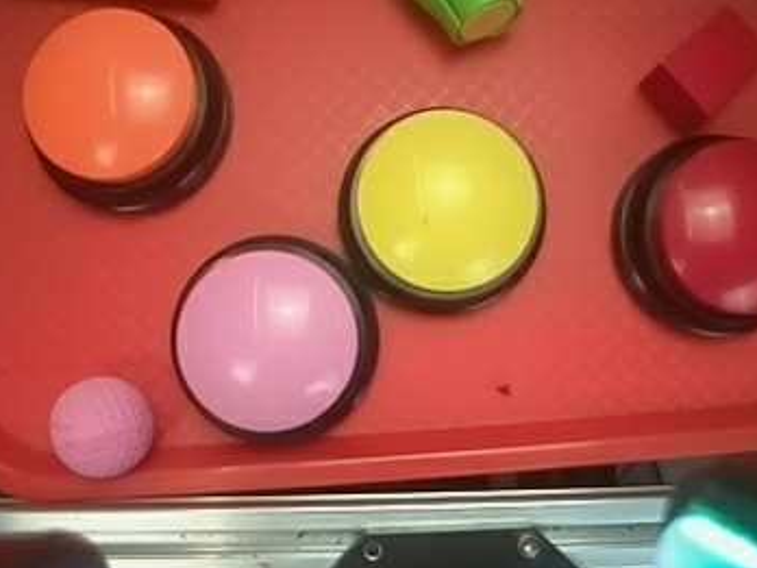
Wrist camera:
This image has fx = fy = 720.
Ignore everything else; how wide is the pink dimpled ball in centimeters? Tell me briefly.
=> The pink dimpled ball: about 4.0 centimeters.
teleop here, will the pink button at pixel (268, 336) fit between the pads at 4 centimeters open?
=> no
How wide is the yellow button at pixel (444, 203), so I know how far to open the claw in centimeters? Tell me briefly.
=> 8.1 centimeters wide.
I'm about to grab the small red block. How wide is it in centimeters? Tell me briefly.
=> Around 3.3 centimeters, I'd say.
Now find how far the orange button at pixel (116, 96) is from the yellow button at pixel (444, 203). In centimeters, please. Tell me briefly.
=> It comes to 13.4 centimeters.
